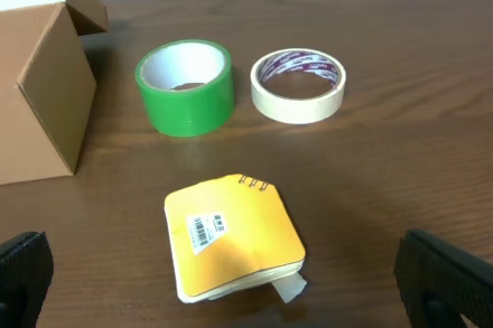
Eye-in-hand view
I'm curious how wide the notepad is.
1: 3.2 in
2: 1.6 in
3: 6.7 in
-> 1
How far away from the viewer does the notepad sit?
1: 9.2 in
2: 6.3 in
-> 1
